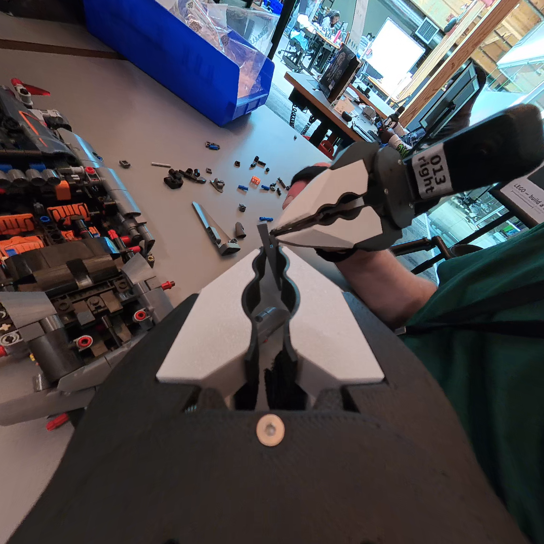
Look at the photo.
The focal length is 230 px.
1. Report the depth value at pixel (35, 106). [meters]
0.253m, roughly.
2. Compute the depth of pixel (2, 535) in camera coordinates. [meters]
Depth: 0.108m.
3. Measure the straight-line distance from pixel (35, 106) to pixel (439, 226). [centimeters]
Around 461.9cm, point to point.
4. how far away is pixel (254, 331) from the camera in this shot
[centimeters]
I'd say 7.8cm.
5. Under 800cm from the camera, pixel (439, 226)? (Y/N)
Y.
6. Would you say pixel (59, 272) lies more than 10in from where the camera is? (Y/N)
N.
